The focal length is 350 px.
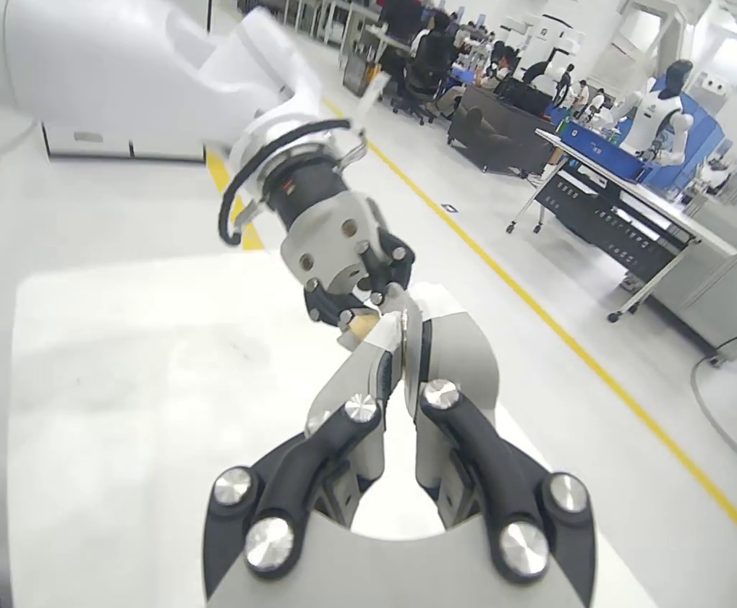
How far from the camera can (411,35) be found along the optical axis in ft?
14.746

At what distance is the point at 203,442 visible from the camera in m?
0.393

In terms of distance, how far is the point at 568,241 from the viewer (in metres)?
3.084

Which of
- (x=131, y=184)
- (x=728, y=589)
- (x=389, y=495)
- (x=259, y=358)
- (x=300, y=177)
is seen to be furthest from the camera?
(x=131, y=184)

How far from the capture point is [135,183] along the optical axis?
1.896 meters

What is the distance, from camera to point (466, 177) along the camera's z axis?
3.514 m

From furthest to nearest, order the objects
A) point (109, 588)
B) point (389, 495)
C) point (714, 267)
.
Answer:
point (714, 267)
point (389, 495)
point (109, 588)

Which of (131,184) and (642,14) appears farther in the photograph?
(642,14)

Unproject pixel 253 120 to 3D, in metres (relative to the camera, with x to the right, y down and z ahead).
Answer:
(-0.080, -0.130, 0.242)

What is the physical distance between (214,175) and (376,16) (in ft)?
14.065

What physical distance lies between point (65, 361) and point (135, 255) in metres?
1.317

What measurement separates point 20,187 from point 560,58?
4210 millimetres

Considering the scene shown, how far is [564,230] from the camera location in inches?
128.68

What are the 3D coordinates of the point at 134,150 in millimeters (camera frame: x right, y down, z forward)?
(-1387, -915, 2029)

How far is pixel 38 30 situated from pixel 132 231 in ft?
5.688

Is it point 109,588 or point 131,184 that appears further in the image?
point 131,184

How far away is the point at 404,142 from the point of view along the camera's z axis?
3738mm

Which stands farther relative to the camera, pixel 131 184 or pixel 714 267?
pixel 714 267

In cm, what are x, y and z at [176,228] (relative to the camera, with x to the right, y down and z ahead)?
(-95.3, -37.9, 172.6)

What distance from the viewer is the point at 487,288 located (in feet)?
6.856

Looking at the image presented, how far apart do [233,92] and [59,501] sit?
1.335ft

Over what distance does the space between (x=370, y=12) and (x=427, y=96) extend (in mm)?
1585

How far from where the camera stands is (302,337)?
0.541 metres
